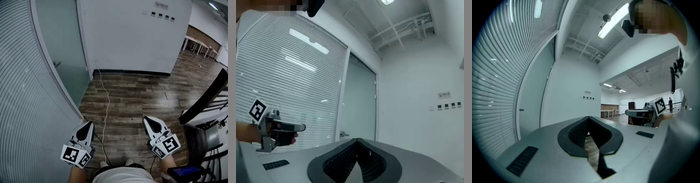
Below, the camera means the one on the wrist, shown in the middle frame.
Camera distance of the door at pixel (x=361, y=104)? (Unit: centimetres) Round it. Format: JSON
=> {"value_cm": 135}
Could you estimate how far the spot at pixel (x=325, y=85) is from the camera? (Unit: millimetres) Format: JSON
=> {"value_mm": 861}
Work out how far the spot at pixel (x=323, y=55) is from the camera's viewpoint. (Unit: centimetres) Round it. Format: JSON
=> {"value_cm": 92}
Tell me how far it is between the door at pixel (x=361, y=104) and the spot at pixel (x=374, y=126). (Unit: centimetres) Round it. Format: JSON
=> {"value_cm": 58}
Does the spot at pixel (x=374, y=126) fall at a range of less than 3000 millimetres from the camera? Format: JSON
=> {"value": true}
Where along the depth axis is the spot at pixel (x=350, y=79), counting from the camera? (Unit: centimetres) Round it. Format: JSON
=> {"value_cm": 131}
